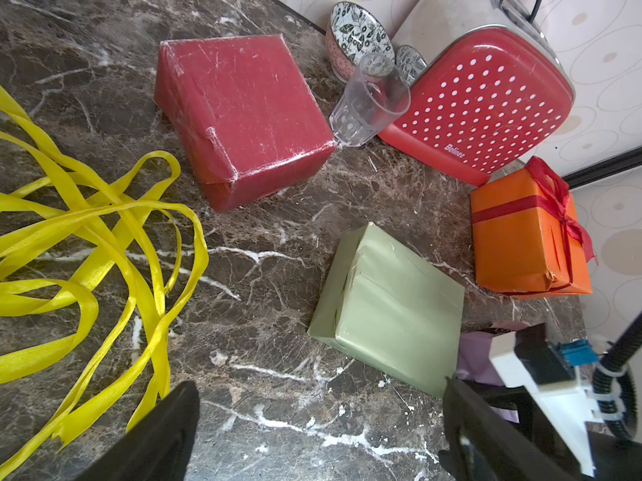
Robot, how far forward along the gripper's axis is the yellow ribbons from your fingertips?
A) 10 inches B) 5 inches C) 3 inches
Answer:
B
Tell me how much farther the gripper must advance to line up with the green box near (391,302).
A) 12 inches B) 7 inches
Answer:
B
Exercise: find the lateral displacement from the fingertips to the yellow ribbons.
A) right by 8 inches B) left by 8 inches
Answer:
B
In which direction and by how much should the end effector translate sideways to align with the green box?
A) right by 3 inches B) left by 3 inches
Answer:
A
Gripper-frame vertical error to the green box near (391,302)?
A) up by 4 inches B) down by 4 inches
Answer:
B
